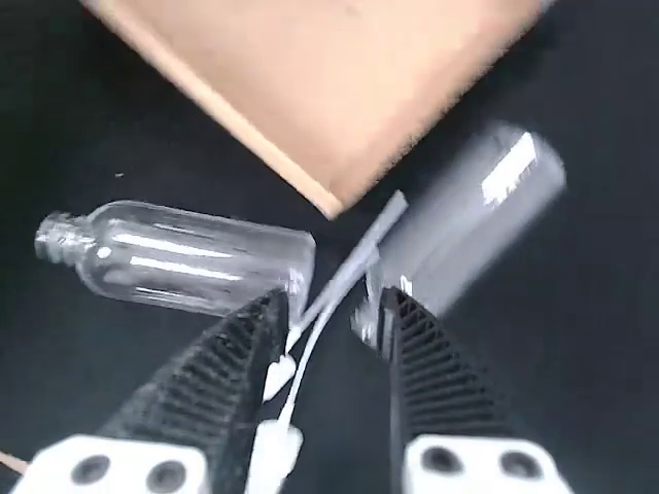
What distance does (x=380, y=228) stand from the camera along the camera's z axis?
22.8cm

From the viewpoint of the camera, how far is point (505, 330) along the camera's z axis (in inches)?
9.51

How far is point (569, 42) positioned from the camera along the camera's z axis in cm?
22.5

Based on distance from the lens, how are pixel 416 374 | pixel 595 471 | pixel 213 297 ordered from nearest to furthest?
pixel 416 374, pixel 213 297, pixel 595 471

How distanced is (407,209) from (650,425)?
0.614ft

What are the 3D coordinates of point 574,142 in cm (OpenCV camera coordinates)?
(12.4, -4.9, 23.2)

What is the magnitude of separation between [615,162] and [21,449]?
1.077 feet

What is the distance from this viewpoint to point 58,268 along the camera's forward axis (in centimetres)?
21.6

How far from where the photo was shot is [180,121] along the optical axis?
0.211 metres

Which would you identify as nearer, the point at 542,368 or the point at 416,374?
the point at 416,374

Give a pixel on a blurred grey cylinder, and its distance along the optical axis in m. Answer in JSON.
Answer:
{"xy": [463, 227], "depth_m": 0.202}

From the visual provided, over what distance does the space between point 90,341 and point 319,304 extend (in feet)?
0.365

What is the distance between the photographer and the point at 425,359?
10.4 centimetres

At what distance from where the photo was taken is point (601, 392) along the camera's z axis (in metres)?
0.252

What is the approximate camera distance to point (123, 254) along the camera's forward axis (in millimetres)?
185

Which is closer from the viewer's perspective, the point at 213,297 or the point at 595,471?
the point at 213,297

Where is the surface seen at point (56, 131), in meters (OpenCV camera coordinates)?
(-0.118, -0.049, 0.207)

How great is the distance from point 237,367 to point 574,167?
0.205 m
